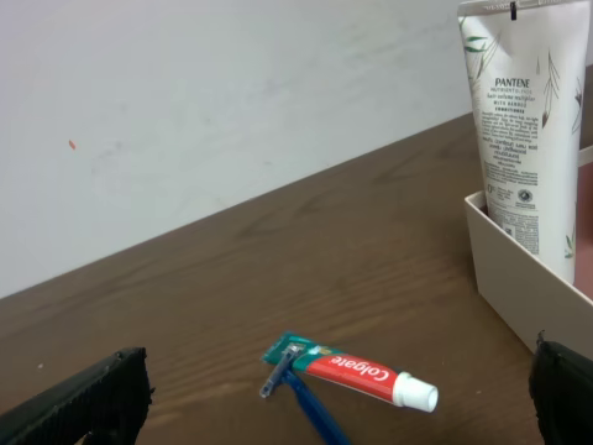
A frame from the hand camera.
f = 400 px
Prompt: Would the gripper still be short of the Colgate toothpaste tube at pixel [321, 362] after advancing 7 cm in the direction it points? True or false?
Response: true

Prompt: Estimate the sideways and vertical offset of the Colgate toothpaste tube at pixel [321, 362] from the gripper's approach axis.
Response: It's 0.7 cm left and 14.9 cm down in the gripper's frame.

